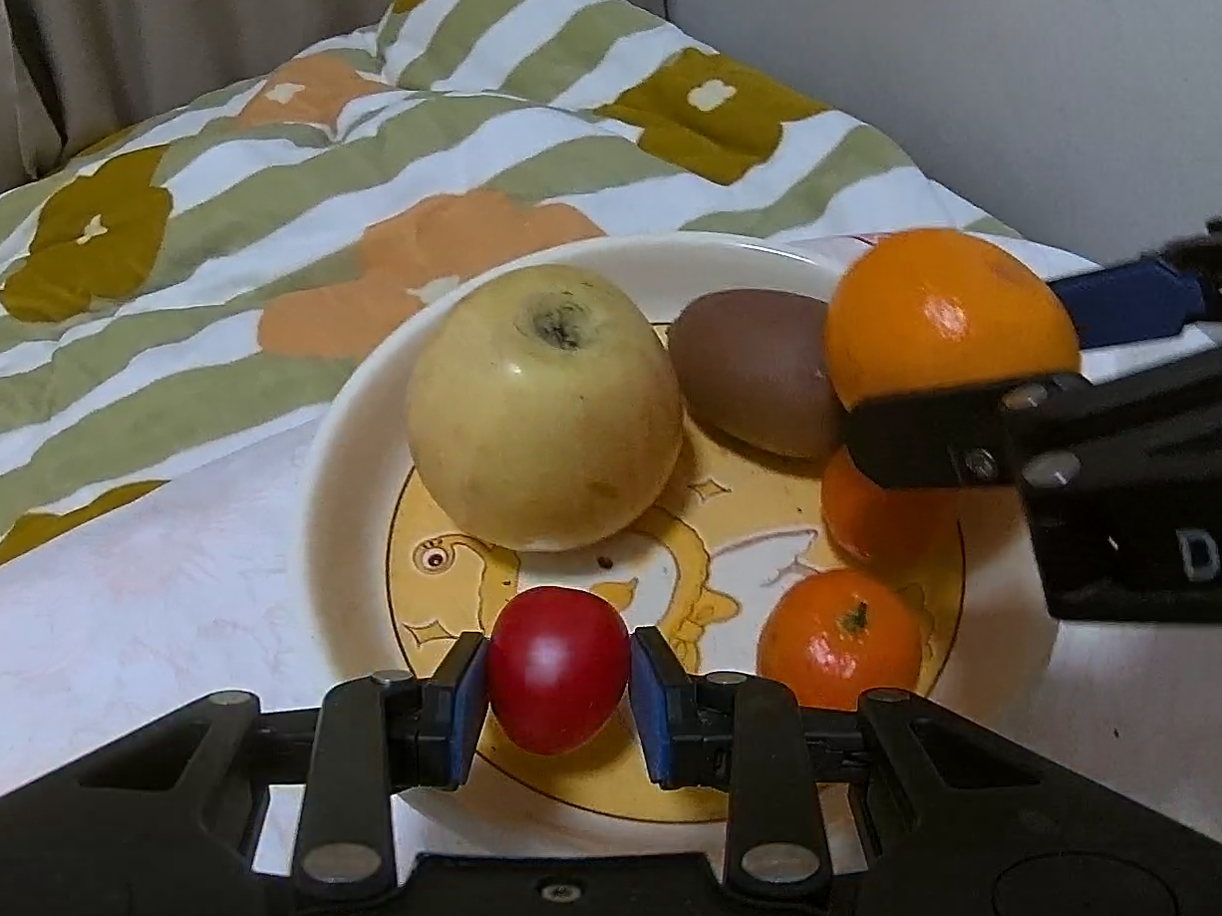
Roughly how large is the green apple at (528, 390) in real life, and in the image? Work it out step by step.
Physical size ≈ 6.8 cm
Opposite edges: (473, 291), (610, 534)
Size in the image = sqrt((610 - 473)^2 + (534 - 291)^2) = 279 px
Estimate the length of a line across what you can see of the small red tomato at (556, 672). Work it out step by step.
Physical size ≈ 3.4 cm
Opposite edges: (546, 755), (567, 588)
Size in the image = sqrt((567 - 546)^2 + (755 - 588)^2) = 168 px
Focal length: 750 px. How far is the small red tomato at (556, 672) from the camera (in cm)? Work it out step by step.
Distance from the camera = focal length * physical size / size in the image = 750 * 3.4 / 168 = 15.2 cm
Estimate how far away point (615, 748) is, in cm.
16.7
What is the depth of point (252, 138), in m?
0.677
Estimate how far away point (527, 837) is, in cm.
13.3
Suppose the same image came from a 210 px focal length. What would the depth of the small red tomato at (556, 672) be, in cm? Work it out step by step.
Distance from the camera = focal length * physical size / size in the image = 210 * 3.4 / 168 = 4.2 cm
